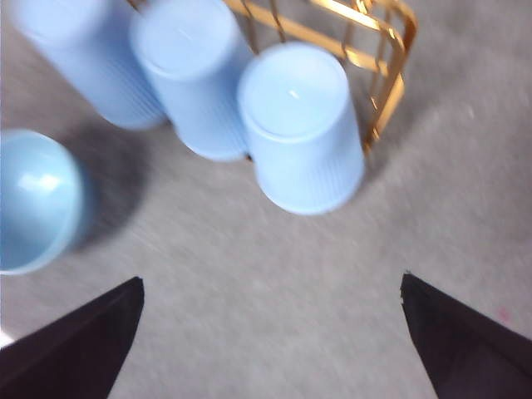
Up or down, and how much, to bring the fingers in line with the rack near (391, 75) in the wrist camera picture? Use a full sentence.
From the hand camera's perspective, the rack near (391, 75) is offset from the gripper centerline by 2.4 in up.
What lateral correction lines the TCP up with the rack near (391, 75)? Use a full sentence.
The TCP must translate sideways to align with the rack near (391, 75), by 2.4 in right.
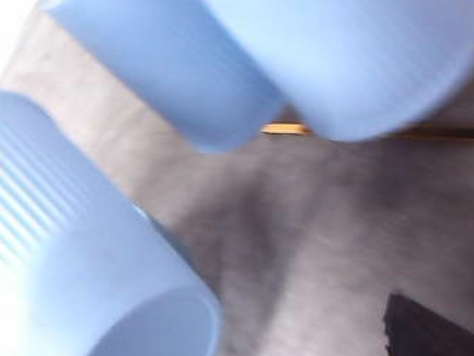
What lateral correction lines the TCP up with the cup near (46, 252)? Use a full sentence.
The TCP must translate sideways to align with the cup near (46, 252), by 1.3 in left.
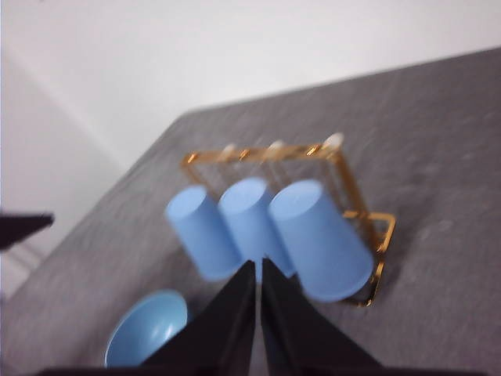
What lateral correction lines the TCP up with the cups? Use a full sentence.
The TCP must translate sideways to align with the cups, by 2.4 in right.
